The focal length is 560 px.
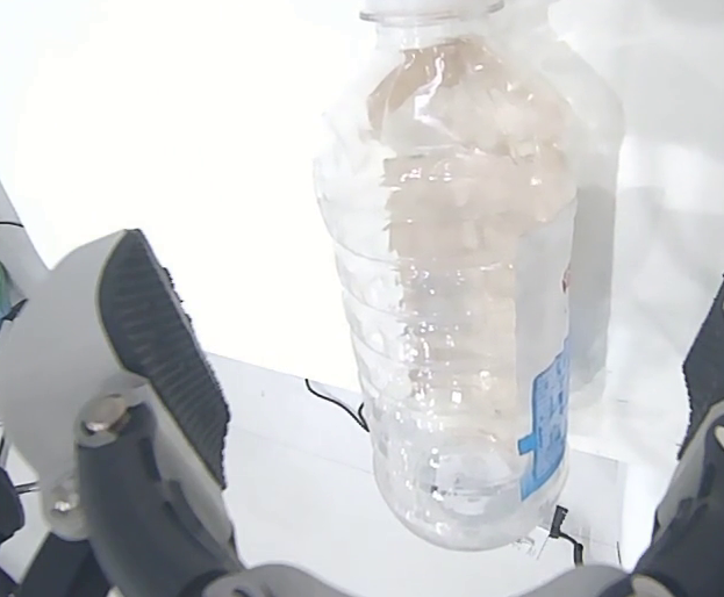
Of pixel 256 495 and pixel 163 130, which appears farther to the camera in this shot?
pixel 256 495

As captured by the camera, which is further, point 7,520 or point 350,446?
point 7,520

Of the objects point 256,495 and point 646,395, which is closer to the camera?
point 646,395

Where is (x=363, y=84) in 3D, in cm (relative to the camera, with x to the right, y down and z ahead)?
(0.0, -6.6, 16.8)

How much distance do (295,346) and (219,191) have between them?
0.08m

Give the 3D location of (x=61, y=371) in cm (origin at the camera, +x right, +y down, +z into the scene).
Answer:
(-4.6, 1.1, 9.2)

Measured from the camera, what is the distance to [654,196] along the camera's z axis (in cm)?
14.5

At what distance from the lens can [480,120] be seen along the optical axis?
15.3cm

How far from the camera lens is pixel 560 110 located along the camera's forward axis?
0.14m

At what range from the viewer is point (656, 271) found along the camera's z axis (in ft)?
0.52

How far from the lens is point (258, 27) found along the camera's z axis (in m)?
0.18

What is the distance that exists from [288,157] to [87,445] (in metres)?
0.14

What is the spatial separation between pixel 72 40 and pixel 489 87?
17.2 cm

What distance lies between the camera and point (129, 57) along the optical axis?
0.699ft

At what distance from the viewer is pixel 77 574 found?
0.08m

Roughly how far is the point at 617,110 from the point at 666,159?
0.062 ft

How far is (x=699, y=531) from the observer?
0.07m
